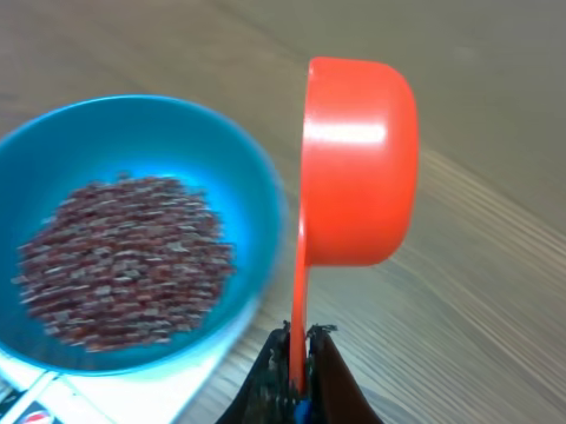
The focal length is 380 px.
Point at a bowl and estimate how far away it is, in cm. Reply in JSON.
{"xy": [159, 136], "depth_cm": 26.6}
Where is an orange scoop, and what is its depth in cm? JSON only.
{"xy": [361, 111], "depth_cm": 9.5}
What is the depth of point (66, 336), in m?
0.212
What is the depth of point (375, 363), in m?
0.298
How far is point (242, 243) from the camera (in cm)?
27.2
